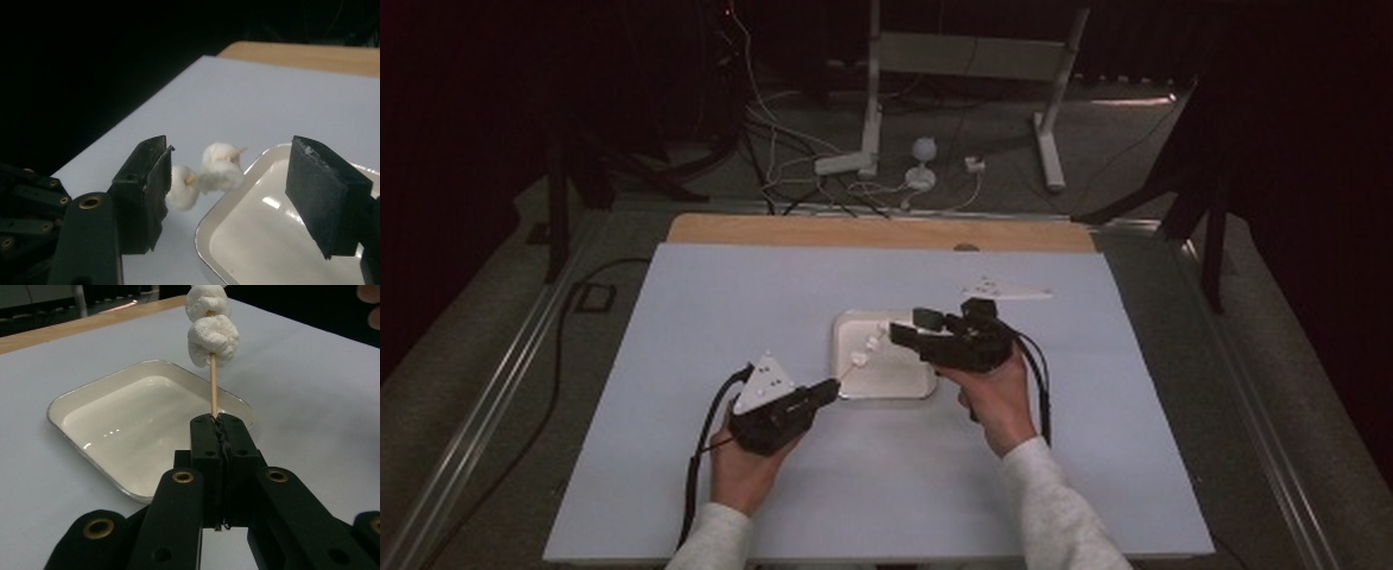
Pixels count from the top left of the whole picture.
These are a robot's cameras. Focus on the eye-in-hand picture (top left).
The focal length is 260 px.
**Question:** The spot at pixel (137, 38) is how far from the camera?
(A) 972.9cm (B) 96.0cm (C) 207.8cm (D) 449.6cm
**Answer:** B

**Question:** For this image, determine the depth of the spot at pixel (340, 31).
(A) 137.4cm (B) 79.7cm (C) 237.0cm
**Answer:** A

**Question:** So how far away from us is the spot at pixel (377, 119) in this picture?
(A) 54.7cm (B) 38.3cm (C) 26.9cm (D) 77.9cm
**Answer:** C

**Question:** How far is the spot at pixel (266, 166) located from the spot at pixel (160, 61)?
(A) 85.6cm (B) 180.3cm
**Answer:** A

**Question:** If you measured straight from the spot at pixel (340, 31) to the spot at pixel (137, 38) with a ruler, what would you get?
(A) 112.7cm (B) 61.7cm
**Answer:** A

**Question:** Estimate the distance between the camera and the spot at pixel (210, 265).
(A) 34.0cm (B) 22.3cm
**Answer:** B

**Question:** Estimate the distance between the camera and the spot at pixel (160, 61).
(A) 103.4cm (B) 53.8cm (C) 198.8cm
**Answer:** A

**Question:** how far away is the spot at pixel (133, 42) from the camera in this shot
(A) 11.9cm (B) 23.9cm (C) 47.8cm (D) 95.7cm
**Answer:** D

